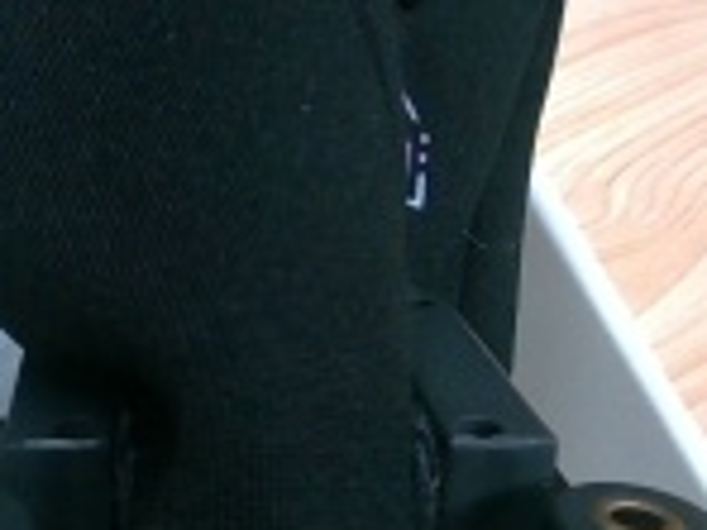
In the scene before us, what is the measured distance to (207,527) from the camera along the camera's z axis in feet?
0.27

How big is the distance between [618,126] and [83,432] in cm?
33.1

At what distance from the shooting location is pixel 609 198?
1.221 ft

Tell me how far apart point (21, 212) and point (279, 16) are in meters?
0.03

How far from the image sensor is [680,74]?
0.41m

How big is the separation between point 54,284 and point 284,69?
2.5 cm

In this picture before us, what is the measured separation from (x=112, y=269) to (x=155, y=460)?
16 millimetres

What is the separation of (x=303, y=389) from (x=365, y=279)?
10mm

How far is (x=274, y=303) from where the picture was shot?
0.08 meters

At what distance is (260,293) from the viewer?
0.275 feet

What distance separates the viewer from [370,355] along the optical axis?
0.09 m

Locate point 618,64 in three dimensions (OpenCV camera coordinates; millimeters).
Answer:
(91, -70, 402)

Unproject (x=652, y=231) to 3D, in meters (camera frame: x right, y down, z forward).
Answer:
(0.096, -0.010, 0.371)

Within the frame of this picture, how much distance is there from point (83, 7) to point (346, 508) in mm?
45

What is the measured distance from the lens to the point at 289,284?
84mm

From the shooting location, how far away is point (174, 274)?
83 mm

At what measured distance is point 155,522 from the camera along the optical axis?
8.3cm

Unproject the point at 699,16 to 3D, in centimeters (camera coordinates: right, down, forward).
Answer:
(12.5, -9.0, 42.6)
